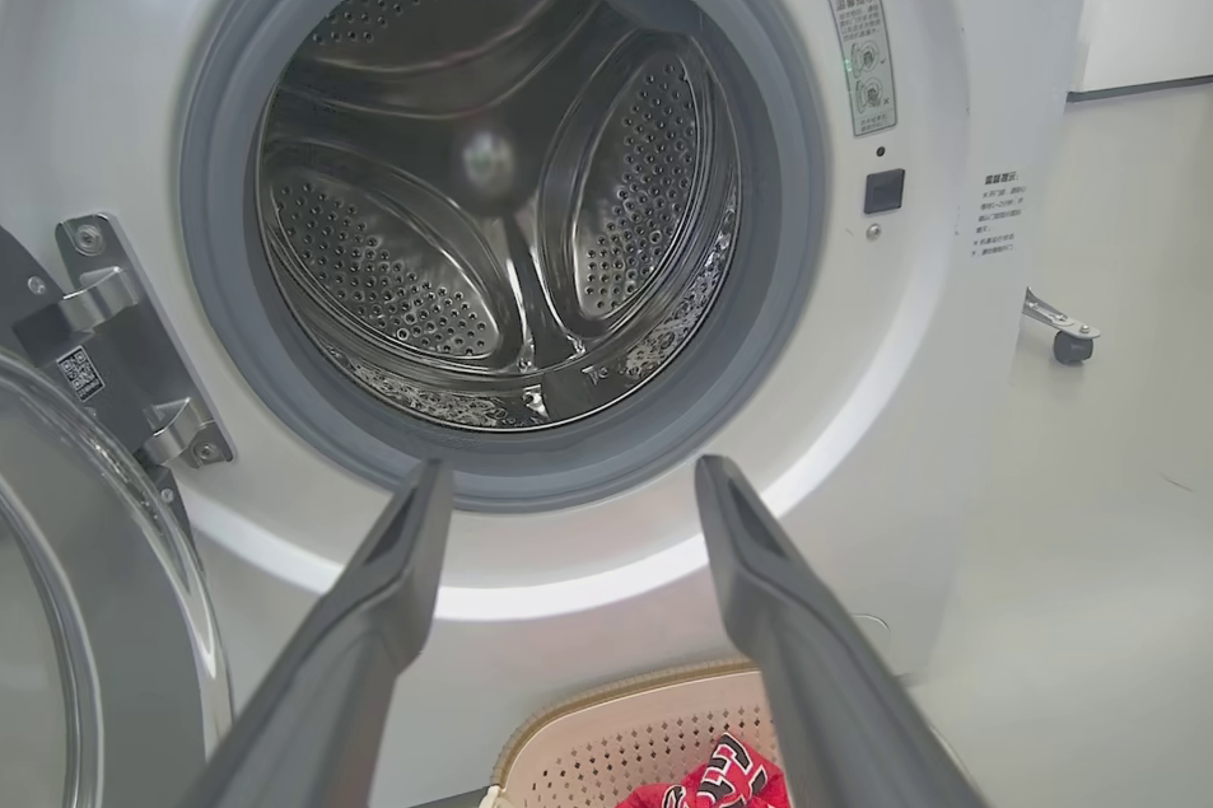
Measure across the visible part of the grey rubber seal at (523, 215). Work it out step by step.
Real size ≈ 34.0 cm
Endpoints: (180, 215), (824, 215)
Apparent size = 824 - 180 = 644 px
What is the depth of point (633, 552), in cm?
44.4
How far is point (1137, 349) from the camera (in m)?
1.03
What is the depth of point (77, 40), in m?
0.26
